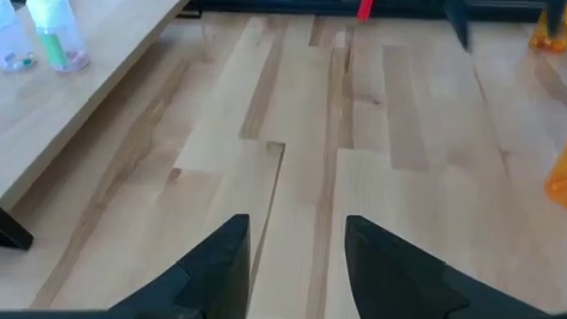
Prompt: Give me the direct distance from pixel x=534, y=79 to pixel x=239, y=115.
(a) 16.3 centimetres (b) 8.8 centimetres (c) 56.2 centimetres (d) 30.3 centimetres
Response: (d) 30.3 centimetres

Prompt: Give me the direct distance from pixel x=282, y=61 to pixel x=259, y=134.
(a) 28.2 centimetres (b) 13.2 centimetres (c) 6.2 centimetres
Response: (b) 13.2 centimetres

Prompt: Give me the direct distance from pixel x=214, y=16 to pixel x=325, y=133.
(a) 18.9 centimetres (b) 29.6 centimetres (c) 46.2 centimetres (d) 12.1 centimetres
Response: (b) 29.6 centimetres

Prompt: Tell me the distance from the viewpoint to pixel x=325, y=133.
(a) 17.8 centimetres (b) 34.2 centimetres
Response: (b) 34.2 centimetres

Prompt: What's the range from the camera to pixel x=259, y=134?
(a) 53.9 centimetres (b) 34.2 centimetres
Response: (b) 34.2 centimetres

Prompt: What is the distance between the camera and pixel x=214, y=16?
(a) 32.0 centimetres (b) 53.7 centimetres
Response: (b) 53.7 centimetres

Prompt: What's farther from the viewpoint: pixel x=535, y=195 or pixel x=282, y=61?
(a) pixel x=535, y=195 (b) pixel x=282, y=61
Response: (b) pixel x=282, y=61

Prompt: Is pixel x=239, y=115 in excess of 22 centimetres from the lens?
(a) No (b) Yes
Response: (b) Yes

